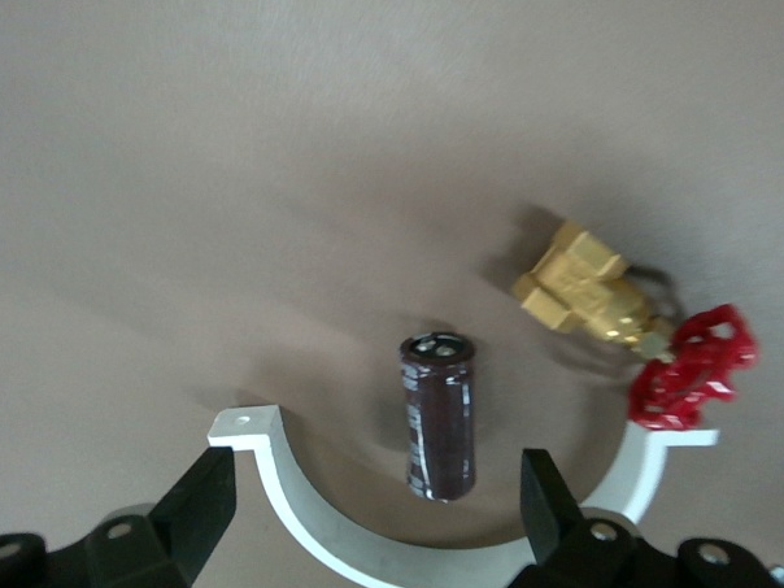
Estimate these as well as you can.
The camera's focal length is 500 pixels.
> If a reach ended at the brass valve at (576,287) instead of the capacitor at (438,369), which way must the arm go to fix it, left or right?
Left.
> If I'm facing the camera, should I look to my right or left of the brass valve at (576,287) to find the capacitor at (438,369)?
Right.
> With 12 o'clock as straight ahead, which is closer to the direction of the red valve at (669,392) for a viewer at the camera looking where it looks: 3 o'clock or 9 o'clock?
3 o'clock.
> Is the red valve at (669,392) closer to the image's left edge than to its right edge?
No.
